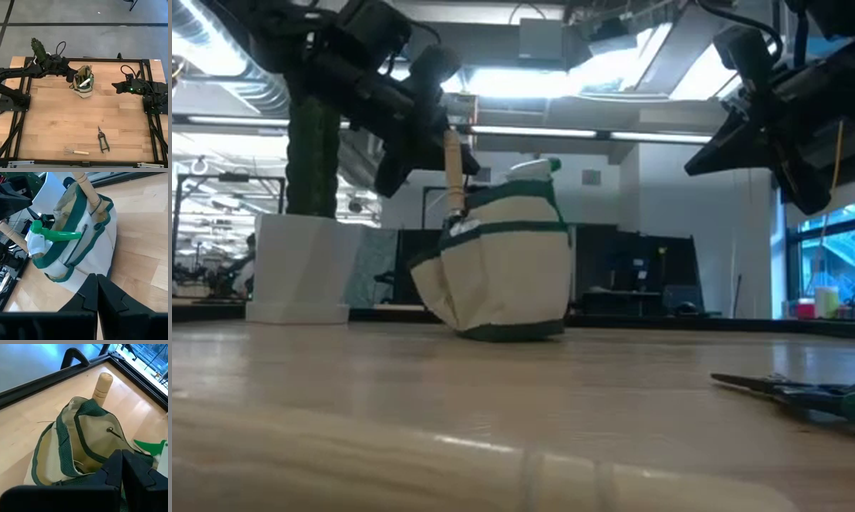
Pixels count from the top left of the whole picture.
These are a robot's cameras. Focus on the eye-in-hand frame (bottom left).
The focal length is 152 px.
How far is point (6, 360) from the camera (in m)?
1.48
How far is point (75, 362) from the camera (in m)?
0.46
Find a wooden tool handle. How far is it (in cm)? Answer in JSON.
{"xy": [103, 385], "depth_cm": 18.9}
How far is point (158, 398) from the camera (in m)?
0.58
